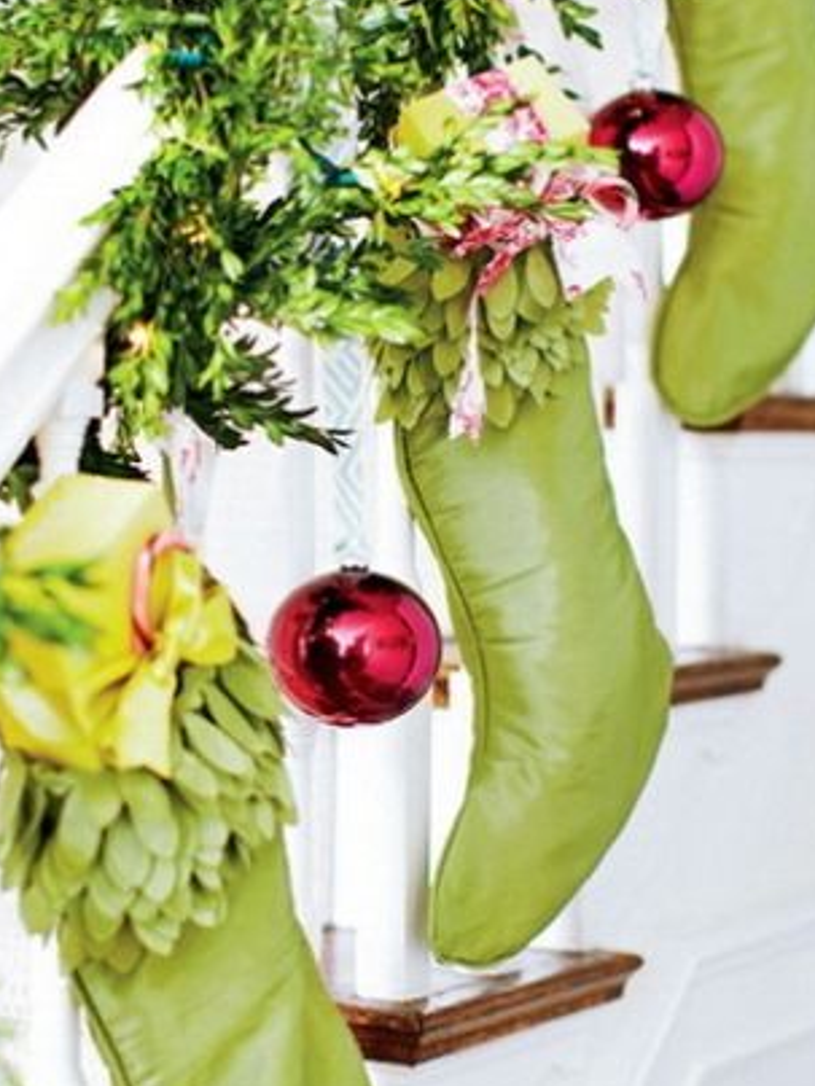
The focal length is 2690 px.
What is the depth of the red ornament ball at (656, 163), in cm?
185.3
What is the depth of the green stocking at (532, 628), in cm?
168.1
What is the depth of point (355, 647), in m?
1.549
